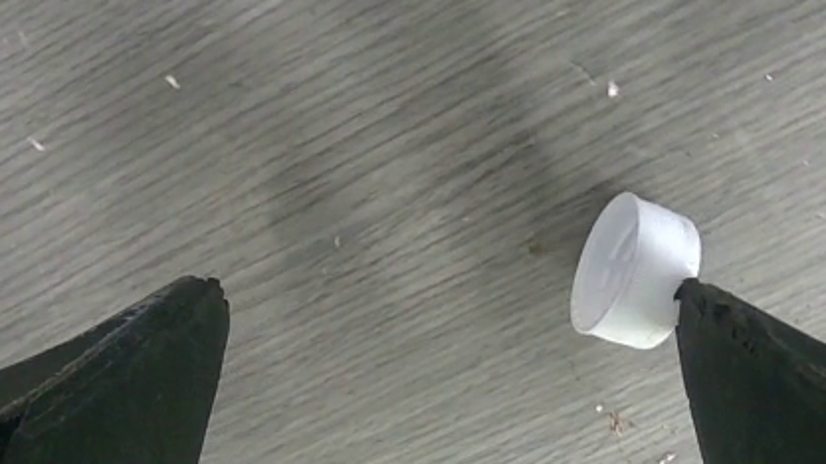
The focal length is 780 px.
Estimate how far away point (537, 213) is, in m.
0.176
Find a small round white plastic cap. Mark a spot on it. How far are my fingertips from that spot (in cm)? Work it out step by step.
Where the fingertips would meet: at (450, 306), depth: about 14.9 cm
Small round white plastic cap: at (644, 250), depth: about 15.5 cm
Ahead = object depth - fingertip depth = 15.5 - 14.9 = 0.6 cm
Right of the fingertips: about 3.9 cm
Down from the fingertips: about -1.0 cm
Straight-line distance = sqrt(ahead^2 + right^2 + down^2) = sqrt(0.6^2 + 3.9^2 + (-1.0)^2) = 4.1 cm
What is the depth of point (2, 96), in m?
0.168
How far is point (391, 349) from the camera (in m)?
0.186
